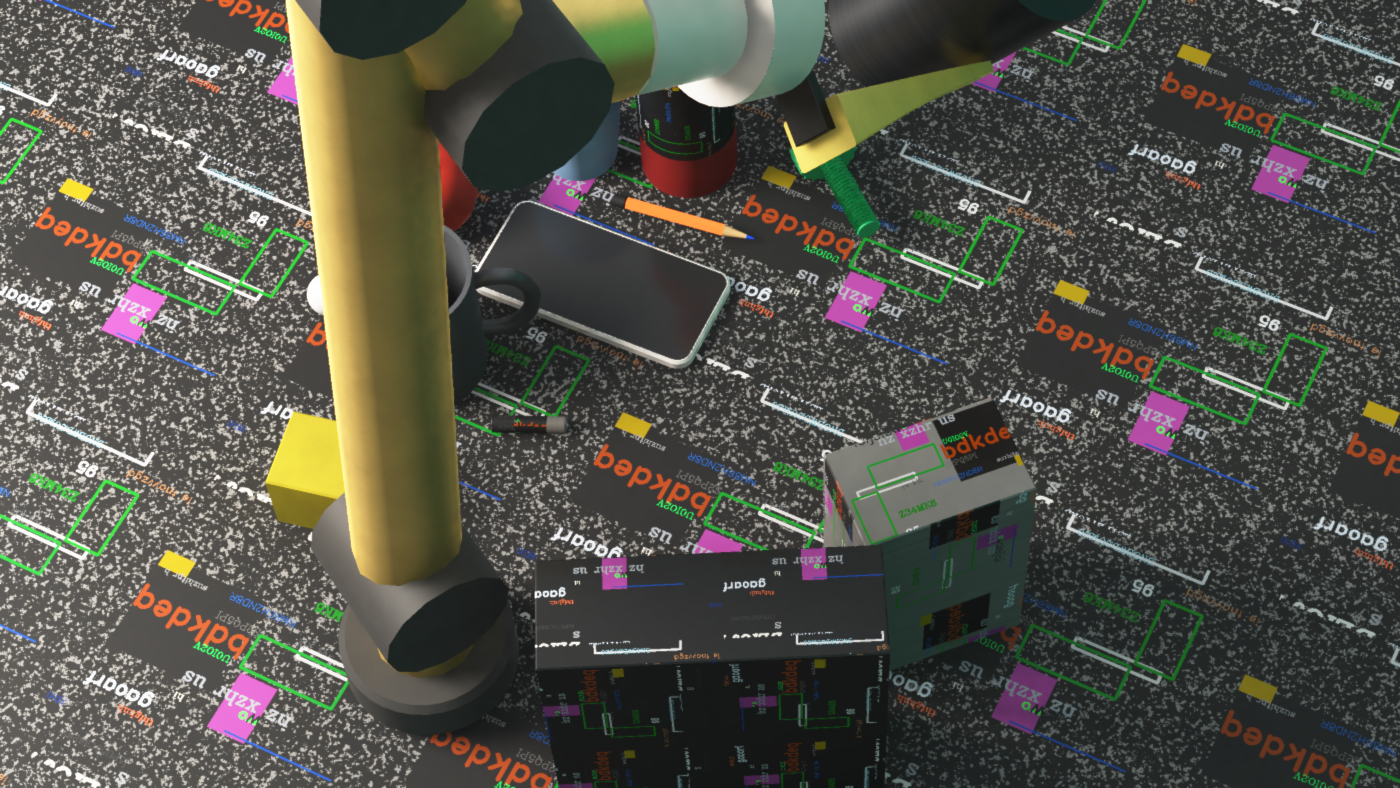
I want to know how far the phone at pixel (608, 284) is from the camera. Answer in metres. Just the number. 1.81
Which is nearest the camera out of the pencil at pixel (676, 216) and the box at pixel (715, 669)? box
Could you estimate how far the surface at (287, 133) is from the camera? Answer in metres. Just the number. 1.88
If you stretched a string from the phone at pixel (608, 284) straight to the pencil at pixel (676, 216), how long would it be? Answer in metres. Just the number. 0.06
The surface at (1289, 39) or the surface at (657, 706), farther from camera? surface at (1289, 39)
